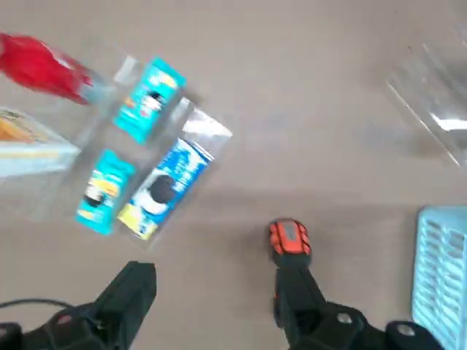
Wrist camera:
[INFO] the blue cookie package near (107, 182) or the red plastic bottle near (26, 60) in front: the red plastic bottle
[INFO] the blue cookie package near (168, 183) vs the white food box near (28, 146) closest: the white food box
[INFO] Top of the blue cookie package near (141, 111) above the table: 129 millimetres
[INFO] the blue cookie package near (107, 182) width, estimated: 54 millimetres
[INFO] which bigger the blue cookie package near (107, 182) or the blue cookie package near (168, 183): the blue cookie package near (168, 183)
